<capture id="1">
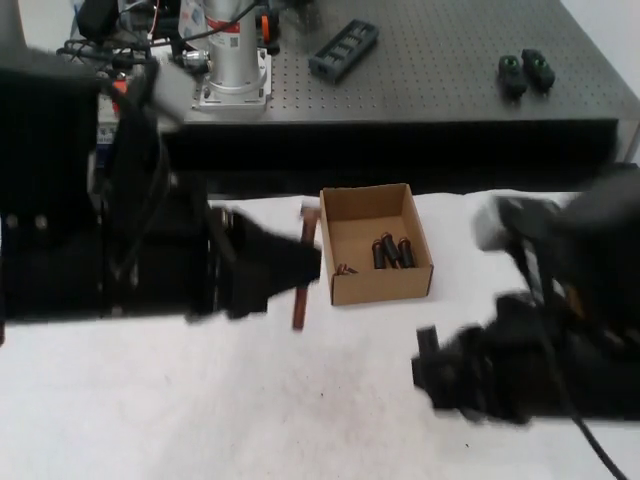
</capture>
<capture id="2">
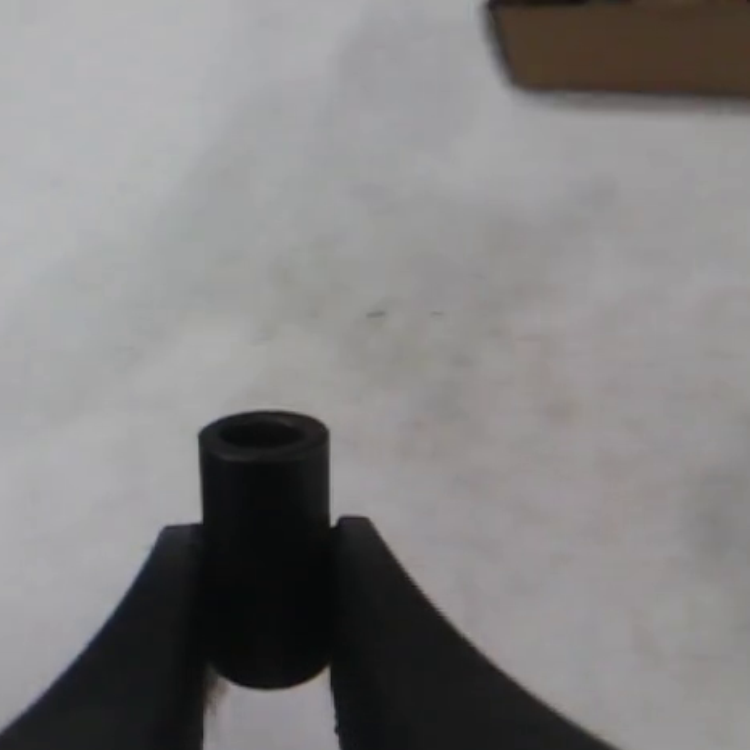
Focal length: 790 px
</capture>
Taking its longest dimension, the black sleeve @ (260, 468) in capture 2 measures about 39 millimetres.
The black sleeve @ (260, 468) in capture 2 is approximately 18 millimetres in width.
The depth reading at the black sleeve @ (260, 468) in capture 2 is 103 millimetres.
